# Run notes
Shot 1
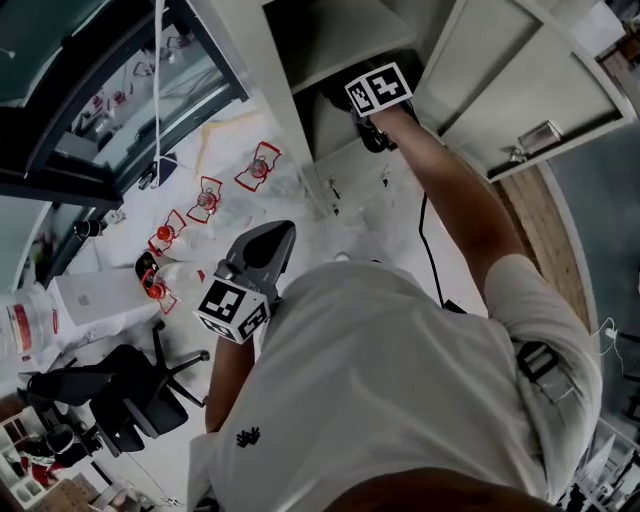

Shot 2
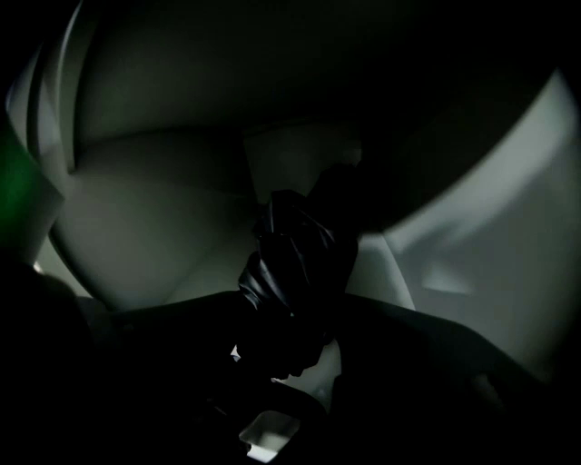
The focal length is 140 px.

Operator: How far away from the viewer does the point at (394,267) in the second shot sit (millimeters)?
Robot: 128 millimeters
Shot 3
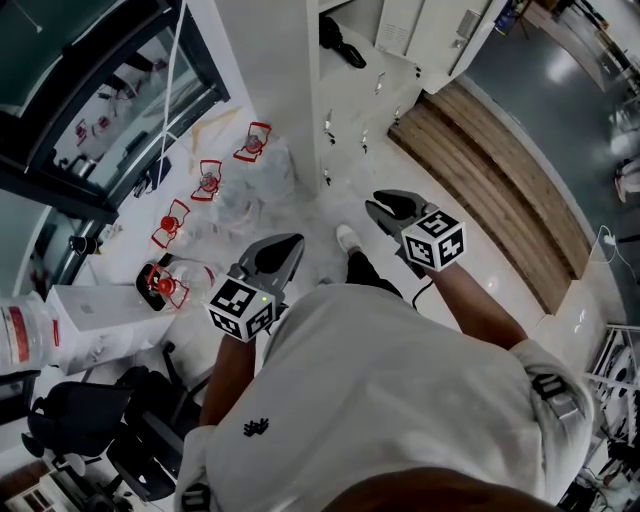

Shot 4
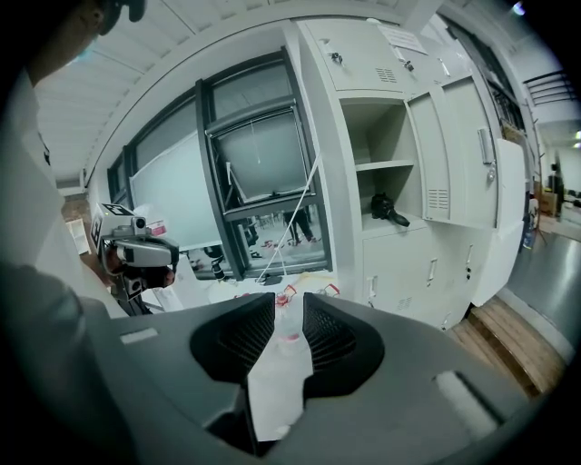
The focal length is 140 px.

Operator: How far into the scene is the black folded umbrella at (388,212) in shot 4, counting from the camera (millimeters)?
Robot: 424 millimeters
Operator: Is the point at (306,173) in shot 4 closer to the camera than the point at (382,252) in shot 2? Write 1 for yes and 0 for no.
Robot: 0
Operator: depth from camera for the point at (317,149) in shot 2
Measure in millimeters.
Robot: 266 millimeters
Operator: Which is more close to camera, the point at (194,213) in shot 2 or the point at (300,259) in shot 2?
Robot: The point at (300,259) in shot 2
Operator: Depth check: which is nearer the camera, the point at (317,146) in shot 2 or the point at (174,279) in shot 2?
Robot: The point at (174,279) in shot 2
